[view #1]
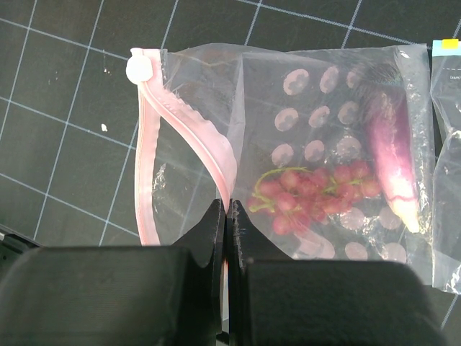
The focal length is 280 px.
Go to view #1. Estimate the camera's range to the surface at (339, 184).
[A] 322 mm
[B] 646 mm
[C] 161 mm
A

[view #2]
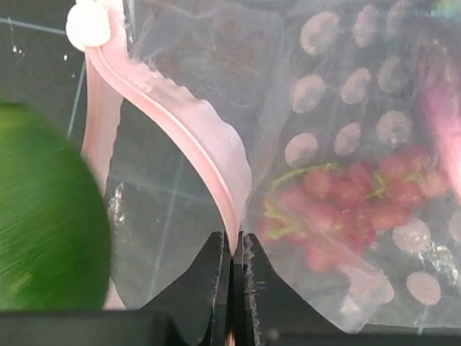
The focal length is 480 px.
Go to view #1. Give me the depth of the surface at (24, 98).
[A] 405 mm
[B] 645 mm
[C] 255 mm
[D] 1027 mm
A

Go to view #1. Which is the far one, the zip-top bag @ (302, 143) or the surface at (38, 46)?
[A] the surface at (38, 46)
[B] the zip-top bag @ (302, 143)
A

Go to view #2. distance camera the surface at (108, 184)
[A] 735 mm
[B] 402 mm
B

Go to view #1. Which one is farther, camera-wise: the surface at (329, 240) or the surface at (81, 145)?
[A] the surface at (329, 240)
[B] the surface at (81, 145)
B

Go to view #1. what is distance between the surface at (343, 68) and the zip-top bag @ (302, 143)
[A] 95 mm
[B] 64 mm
A

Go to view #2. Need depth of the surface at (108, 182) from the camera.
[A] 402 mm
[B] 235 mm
A

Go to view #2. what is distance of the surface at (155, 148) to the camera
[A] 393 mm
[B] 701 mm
A

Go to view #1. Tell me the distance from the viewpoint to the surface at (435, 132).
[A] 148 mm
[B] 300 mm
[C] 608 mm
B

